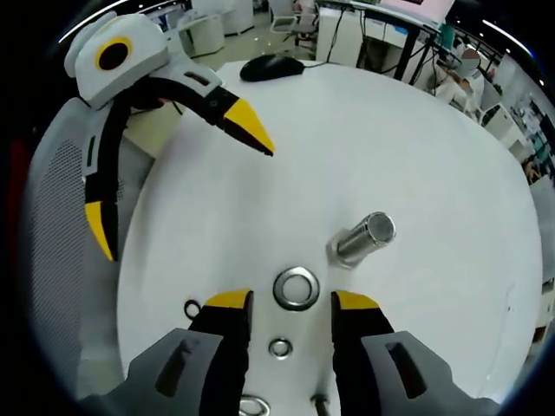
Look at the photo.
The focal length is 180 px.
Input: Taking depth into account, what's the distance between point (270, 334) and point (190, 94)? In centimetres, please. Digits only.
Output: 19.0
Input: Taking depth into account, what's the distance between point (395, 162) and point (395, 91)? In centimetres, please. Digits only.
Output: 20.8
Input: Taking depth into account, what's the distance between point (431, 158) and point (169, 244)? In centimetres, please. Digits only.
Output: 33.2
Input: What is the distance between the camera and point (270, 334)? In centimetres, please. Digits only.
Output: 12.1
